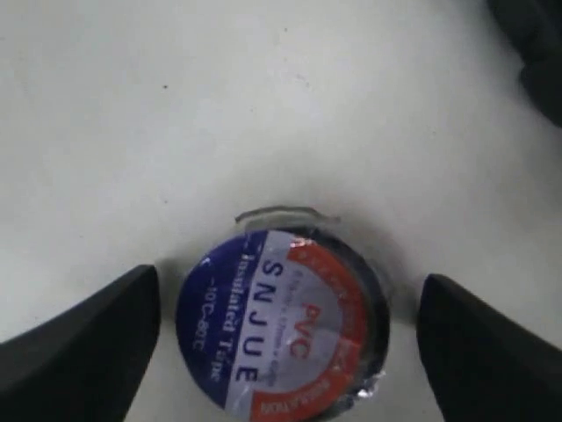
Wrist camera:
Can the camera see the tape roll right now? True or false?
True

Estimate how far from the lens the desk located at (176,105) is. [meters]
About 0.132 m

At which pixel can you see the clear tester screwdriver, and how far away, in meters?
Not found

